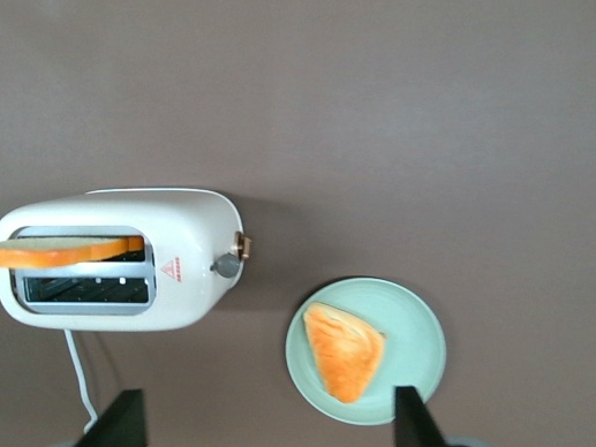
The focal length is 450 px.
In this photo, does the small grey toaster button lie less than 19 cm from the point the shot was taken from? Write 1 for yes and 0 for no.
0
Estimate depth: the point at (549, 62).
51.3 cm
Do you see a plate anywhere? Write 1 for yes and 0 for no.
1
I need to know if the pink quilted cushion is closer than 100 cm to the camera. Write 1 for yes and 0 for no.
not in view
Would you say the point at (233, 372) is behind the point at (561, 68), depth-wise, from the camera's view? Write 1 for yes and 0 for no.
1
